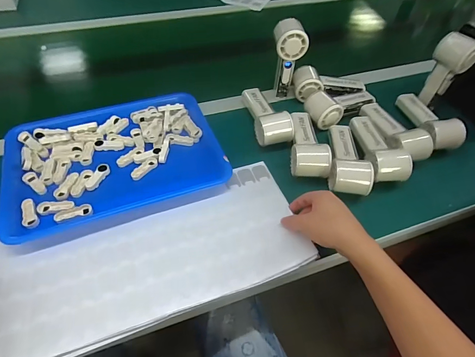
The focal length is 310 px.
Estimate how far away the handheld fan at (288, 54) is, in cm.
61.9
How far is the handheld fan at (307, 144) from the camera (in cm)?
54.9
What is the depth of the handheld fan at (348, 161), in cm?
52.6
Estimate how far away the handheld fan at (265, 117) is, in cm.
59.1
